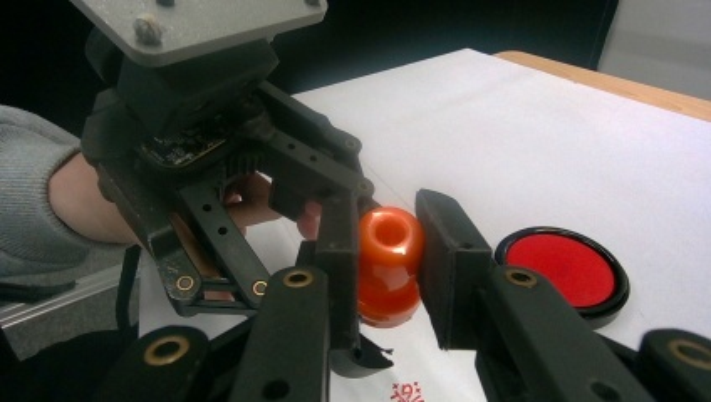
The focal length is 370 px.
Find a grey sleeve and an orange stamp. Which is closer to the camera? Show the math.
Grey sleeve: at (32, 193), depth ≈ 16.5 cm
Orange stamp: at (386, 268), depth ≈ 9.1 cm
Depths: 9.1 < 16.5
Answer: orange stamp
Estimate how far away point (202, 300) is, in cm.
11.7
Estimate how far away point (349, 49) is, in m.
0.564
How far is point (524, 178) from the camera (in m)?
0.300
